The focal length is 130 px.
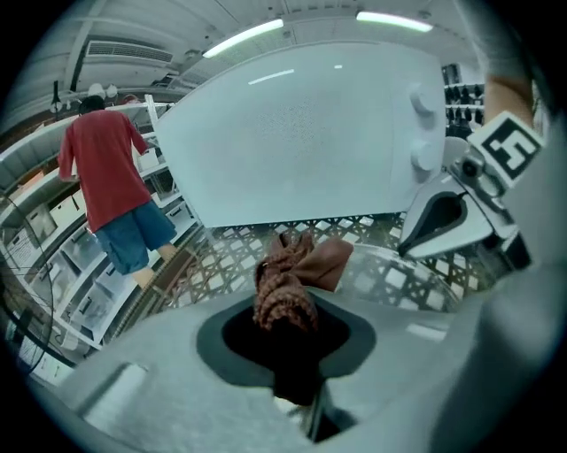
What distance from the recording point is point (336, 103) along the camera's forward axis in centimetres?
11.6

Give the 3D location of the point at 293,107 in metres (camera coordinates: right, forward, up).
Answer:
(0.012, 0.128, 0.136)

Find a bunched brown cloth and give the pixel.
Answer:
(288, 291)

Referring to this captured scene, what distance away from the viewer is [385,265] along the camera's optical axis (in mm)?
136

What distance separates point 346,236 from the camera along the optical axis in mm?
204

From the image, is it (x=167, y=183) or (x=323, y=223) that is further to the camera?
(x=167, y=183)

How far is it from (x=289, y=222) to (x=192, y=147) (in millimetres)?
220

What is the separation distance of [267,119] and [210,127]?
3.33 inches

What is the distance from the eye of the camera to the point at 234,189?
20.7 cm

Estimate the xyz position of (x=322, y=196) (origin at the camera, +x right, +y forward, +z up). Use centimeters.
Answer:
(5.6, 19.0, 3.9)

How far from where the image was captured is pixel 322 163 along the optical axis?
0.161 meters

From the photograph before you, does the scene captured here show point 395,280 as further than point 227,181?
No

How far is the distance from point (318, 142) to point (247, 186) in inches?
4.69

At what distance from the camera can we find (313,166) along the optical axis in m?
0.167

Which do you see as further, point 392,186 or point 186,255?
point 186,255

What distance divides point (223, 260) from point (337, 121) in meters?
0.267

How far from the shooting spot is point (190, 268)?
21.6cm

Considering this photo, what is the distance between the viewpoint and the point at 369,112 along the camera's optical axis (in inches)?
4.42

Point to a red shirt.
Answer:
(97, 168)
